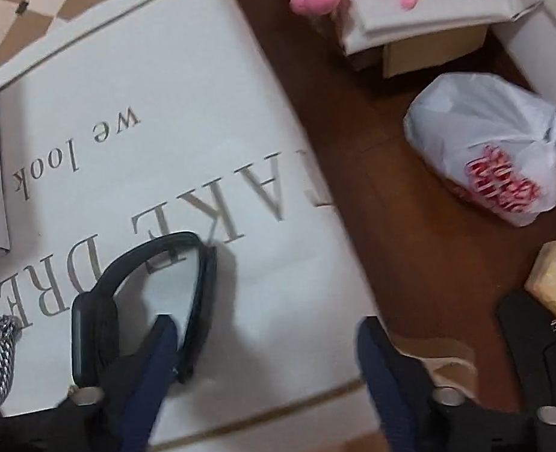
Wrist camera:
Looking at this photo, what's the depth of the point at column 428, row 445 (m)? about 0.066 m
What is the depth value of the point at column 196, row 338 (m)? about 0.140 m
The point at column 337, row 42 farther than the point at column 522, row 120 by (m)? about 0.088 m
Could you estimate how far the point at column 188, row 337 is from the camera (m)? about 0.139 m
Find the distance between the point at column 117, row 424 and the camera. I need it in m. about 0.067 m
